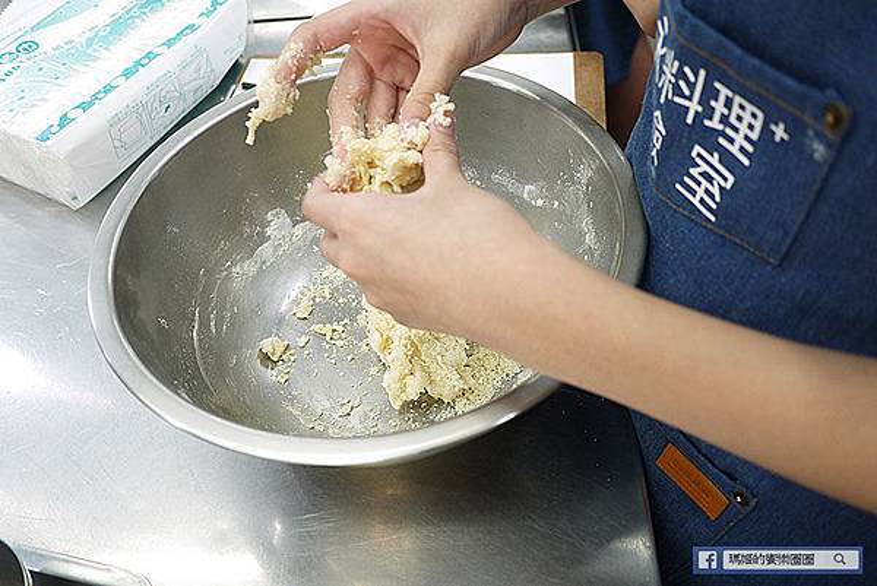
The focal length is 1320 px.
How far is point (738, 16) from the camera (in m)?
0.70
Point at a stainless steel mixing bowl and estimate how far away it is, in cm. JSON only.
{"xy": [260, 256], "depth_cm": 97.5}
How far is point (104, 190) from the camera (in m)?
1.05
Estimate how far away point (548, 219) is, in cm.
94.4
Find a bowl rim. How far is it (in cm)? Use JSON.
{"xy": [307, 443], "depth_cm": 74.2}
